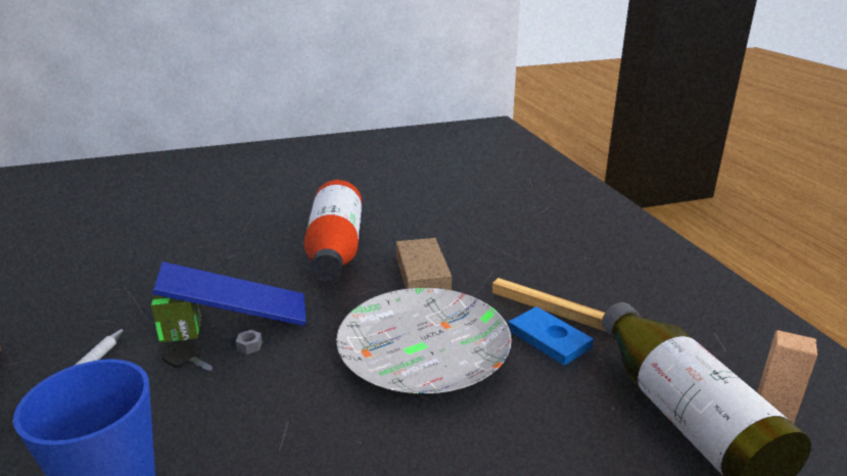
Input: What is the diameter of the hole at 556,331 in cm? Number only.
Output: 1.9
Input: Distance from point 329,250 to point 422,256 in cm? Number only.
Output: 9.7
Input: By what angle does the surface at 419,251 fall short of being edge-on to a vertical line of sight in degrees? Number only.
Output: 90
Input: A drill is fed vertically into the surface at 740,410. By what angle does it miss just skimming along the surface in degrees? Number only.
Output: 70
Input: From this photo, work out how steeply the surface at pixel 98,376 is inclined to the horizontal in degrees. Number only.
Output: 82
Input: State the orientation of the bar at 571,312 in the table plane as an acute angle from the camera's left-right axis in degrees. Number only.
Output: 34
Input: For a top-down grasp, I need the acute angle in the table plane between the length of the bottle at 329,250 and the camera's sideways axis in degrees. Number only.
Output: 87
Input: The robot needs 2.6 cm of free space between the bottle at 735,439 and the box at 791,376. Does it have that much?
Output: No
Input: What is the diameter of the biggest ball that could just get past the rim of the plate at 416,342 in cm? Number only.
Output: 14.7
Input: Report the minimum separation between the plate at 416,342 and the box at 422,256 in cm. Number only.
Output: 0.5
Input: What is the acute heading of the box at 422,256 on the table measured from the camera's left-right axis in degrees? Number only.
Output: 80
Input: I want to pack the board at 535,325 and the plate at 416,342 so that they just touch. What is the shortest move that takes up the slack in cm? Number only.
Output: 0.7
